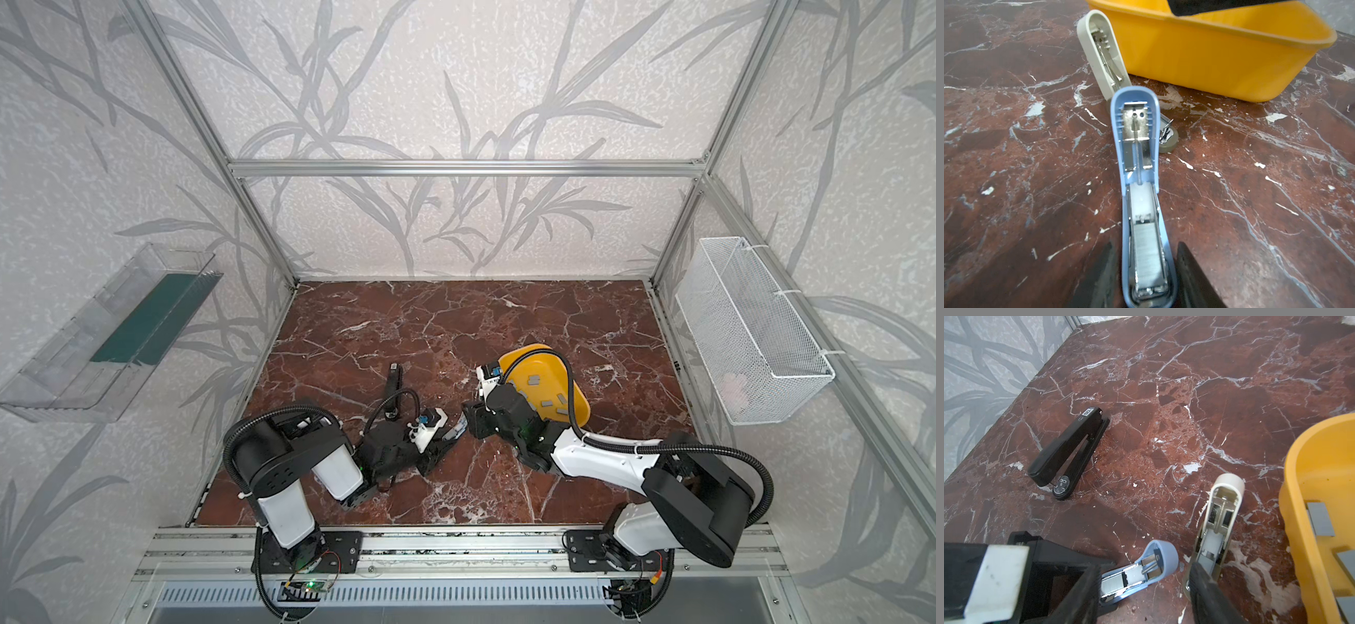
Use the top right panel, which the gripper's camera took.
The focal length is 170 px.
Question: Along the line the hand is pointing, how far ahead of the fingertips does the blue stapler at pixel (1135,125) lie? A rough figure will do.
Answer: 4 cm

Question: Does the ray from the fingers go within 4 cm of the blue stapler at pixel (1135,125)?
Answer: no

